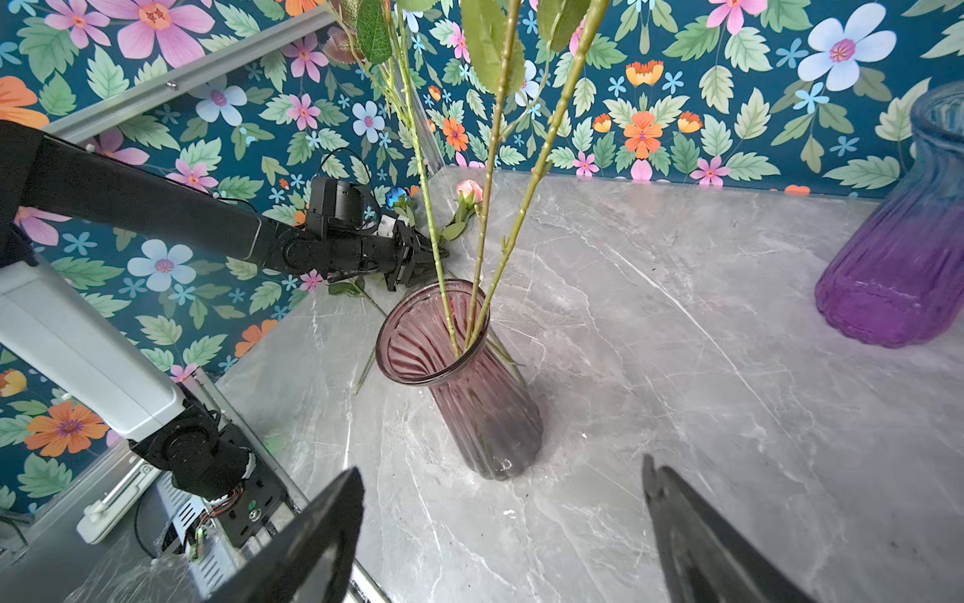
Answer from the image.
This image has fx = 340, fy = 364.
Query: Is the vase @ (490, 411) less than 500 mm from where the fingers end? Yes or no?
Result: yes
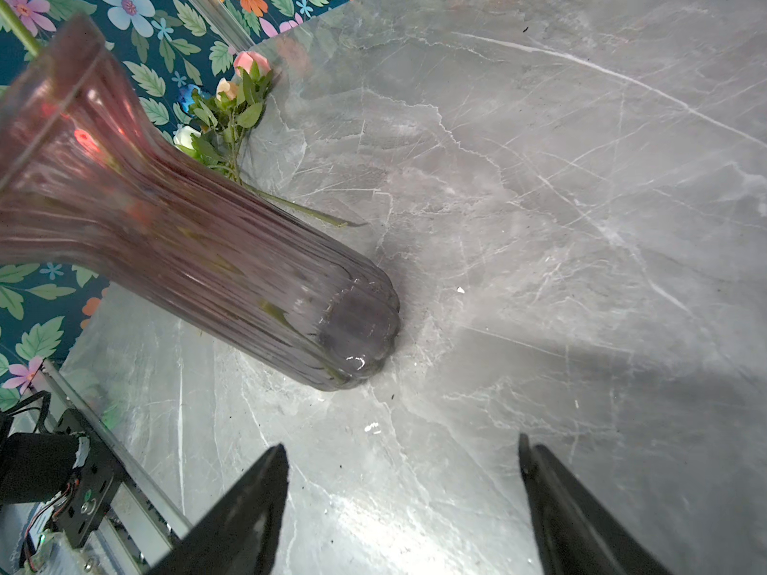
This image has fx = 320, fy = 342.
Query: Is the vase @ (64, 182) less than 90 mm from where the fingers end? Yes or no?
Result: no
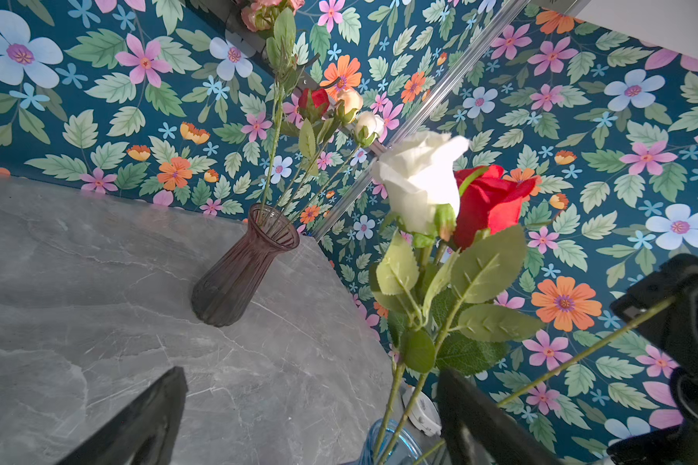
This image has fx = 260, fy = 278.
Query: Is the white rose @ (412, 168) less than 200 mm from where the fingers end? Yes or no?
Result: yes
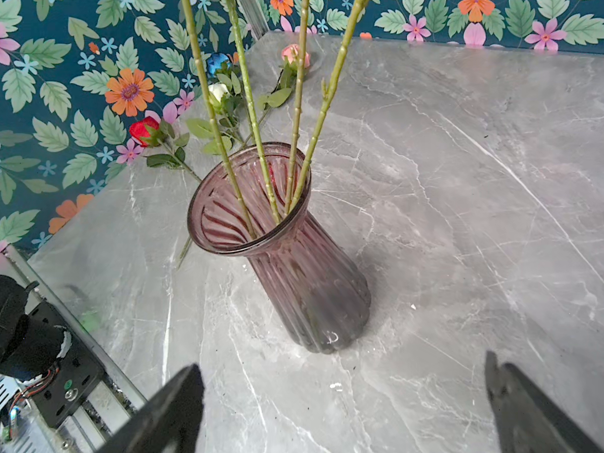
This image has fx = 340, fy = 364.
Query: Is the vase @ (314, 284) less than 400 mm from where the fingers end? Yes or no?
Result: yes
